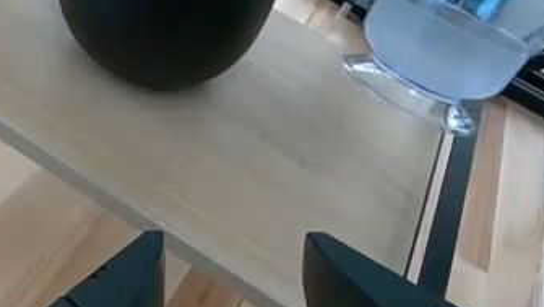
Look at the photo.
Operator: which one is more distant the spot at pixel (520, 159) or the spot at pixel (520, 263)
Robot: the spot at pixel (520, 159)
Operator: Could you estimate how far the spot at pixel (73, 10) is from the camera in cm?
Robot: 22.9 centimetres
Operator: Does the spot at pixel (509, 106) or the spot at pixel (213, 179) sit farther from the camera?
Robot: the spot at pixel (509, 106)
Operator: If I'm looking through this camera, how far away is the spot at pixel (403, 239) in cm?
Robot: 26.3 centimetres
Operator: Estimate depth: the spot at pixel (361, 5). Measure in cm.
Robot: 70.7 centimetres
